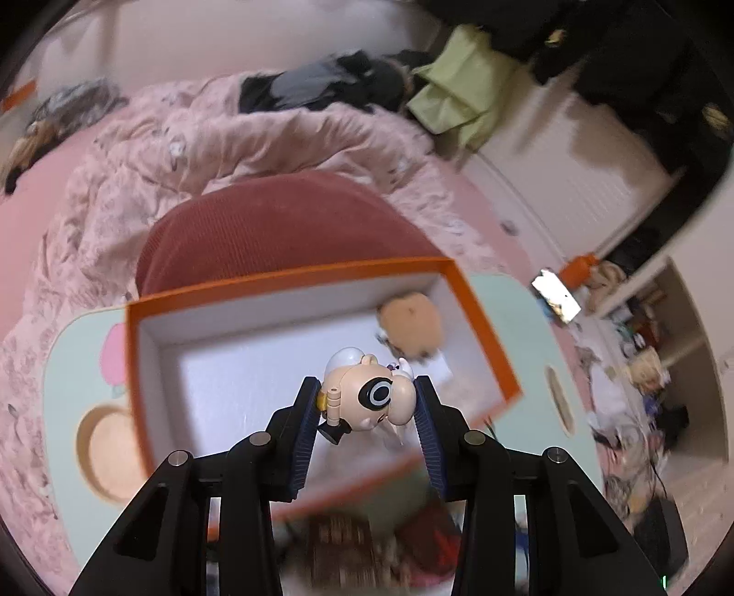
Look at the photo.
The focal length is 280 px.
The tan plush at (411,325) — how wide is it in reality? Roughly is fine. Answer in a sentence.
That'd be about 49 mm.
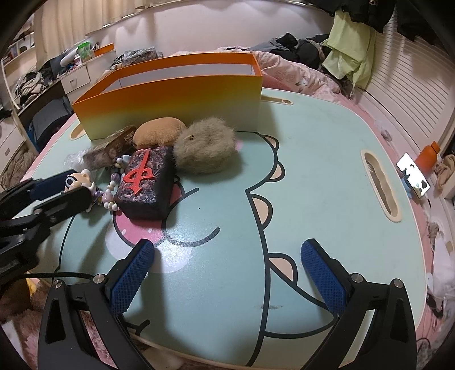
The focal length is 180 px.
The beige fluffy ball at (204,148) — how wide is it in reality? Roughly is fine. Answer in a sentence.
That'd be about 49 mm.
